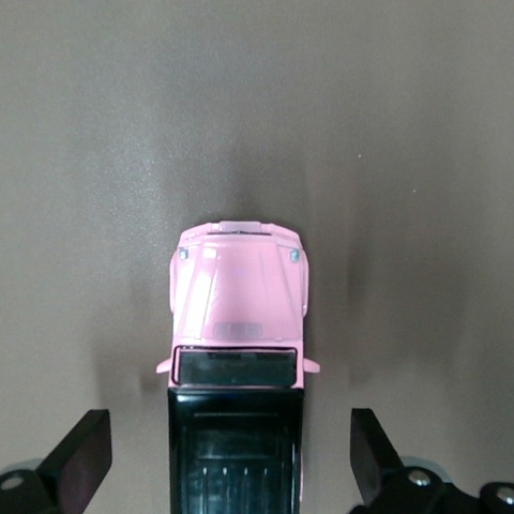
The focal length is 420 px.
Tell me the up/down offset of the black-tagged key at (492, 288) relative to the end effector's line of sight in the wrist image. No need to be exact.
I'd need a view that shows the black-tagged key, and this one doesn't.
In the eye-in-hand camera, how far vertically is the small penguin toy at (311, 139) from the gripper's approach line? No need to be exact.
I can't find the small penguin toy in this picture.
Find the toy. Give the pixel, then the depth in millimetres.
(238, 353), 139 millimeters
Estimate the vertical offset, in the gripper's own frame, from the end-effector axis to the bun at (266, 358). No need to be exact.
I don't see a bun.
